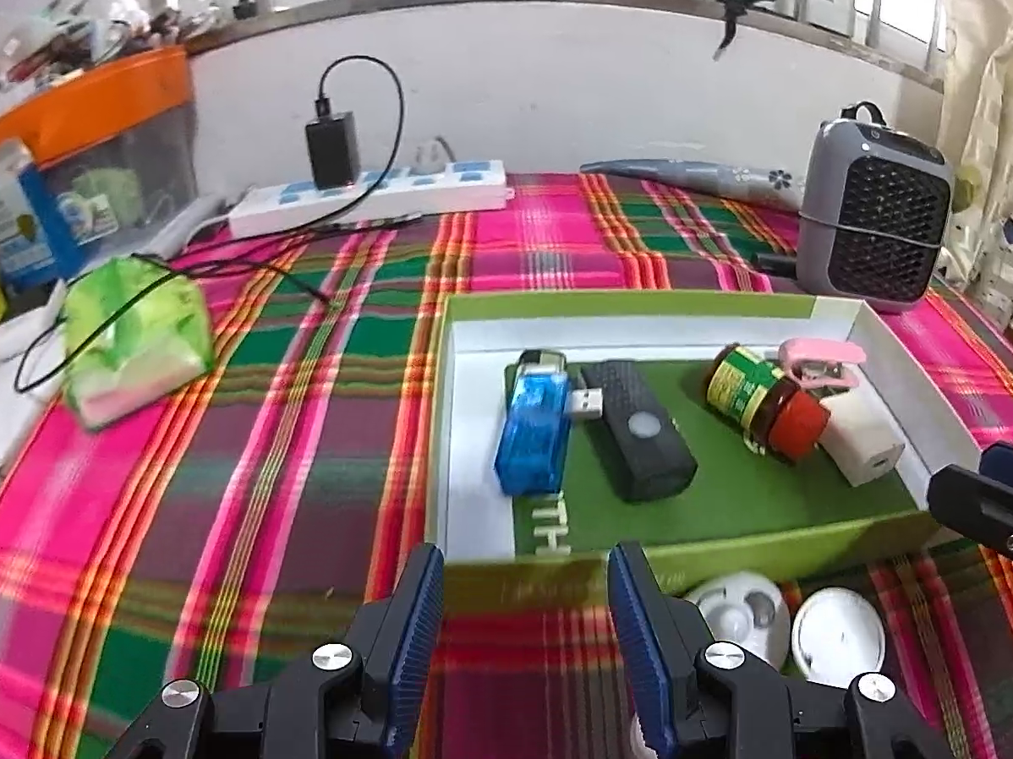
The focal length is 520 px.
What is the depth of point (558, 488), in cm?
18.3
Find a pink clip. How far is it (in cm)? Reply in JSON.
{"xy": [821, 364], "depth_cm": 23.1}
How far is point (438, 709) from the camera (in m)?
0.14
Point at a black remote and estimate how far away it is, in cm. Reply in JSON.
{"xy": [648, 460], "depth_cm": 18.4}
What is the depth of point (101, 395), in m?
0.21
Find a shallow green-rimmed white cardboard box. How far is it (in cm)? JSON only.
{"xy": [469, 517], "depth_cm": 19.2}
